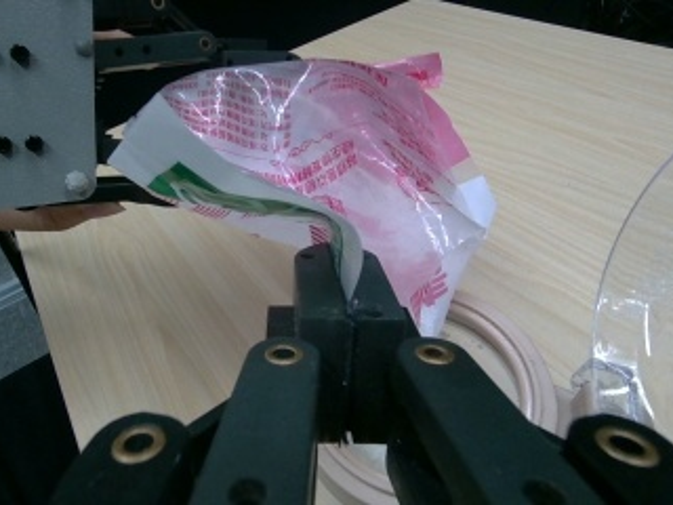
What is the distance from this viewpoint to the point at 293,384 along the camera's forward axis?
66 mm

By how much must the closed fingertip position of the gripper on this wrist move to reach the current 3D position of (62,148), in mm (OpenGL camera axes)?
(-70, 36, -1)

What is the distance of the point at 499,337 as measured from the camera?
0.509ft

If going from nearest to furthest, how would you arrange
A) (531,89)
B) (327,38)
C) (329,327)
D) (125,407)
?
1. (329,327)
2. (125,407)
3. (531,89)
4. (327,38)

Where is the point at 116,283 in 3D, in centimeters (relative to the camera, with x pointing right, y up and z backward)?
(-15.9, -2.2, -31.6)

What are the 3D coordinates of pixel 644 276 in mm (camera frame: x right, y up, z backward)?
(81, -6, -129)

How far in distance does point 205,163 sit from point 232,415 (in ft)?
0.174

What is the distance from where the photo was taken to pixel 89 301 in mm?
306

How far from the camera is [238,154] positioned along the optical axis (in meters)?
0.155

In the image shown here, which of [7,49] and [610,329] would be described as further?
[610,329]

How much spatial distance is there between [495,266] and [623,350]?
0.561 feet

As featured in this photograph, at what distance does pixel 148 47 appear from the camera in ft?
0.544

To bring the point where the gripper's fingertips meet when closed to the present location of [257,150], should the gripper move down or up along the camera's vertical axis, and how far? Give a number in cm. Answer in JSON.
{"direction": "up", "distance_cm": 4.4}

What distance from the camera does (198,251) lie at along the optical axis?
0.332 m

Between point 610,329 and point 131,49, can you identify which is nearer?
point 610,329

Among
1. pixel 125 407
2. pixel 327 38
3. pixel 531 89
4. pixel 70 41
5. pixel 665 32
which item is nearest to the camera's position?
pixel 70 41

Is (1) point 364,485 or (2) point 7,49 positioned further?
(1) point 364,485

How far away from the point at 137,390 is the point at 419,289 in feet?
0.605

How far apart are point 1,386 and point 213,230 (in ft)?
0.766

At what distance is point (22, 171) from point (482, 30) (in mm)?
557

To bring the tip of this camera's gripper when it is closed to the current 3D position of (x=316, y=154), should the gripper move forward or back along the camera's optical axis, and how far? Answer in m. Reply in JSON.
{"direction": "forward", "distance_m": 0.046}

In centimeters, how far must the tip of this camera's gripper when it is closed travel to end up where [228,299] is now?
19.7

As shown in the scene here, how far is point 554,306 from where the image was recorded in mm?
271

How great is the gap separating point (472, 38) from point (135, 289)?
45.7cm

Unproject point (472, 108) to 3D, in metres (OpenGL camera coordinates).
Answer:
(0.122, 0.131, -0.428)

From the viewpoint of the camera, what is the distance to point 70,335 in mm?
287

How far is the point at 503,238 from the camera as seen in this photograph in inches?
12.26
